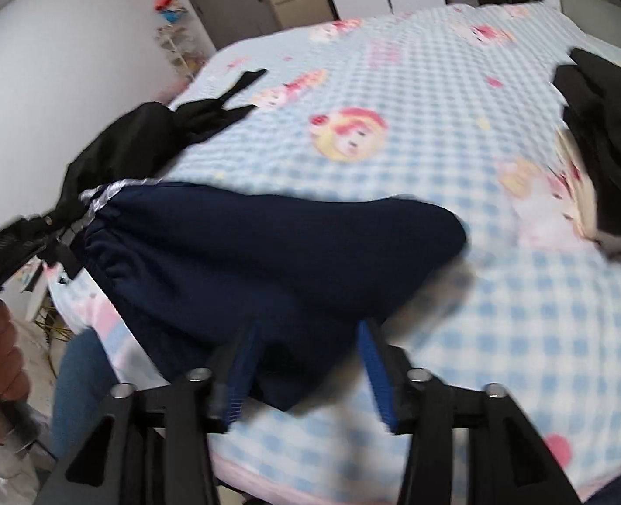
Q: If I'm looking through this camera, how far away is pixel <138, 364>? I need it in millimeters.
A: About 217 millimeters
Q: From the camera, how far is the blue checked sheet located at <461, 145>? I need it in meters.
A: About 0.278 meters
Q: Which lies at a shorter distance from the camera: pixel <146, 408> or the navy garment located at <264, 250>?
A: Pixel <146, 408>
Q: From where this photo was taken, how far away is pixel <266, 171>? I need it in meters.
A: About 0.335 meters
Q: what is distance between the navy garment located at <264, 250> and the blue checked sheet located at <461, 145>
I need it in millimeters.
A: About 282 millimeters
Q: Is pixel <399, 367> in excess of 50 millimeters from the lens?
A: Yes
